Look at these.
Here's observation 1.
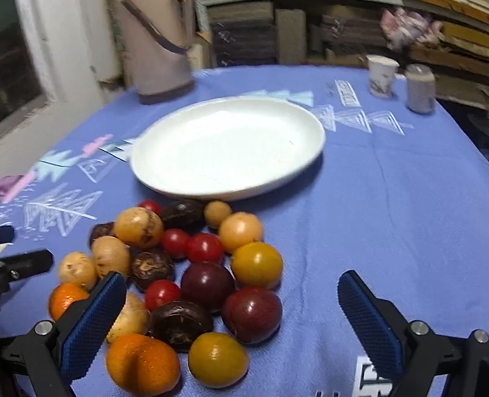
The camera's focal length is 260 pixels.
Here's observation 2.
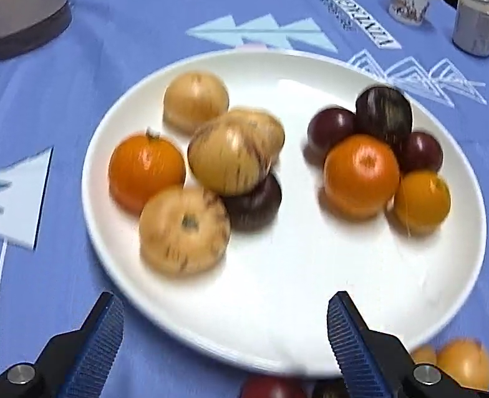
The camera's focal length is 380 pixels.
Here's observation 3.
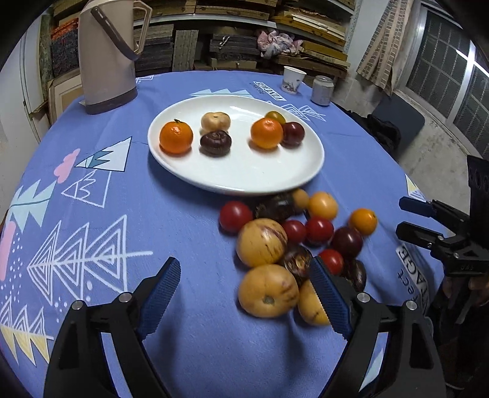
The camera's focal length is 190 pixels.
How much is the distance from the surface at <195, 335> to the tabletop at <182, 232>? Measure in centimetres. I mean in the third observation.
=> 9.9
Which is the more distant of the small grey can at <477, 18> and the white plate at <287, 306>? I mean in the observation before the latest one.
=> small grey can
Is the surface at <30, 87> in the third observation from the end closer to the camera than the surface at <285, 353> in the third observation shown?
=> No.
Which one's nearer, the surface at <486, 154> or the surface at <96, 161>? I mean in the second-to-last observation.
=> surface at <96, 161>
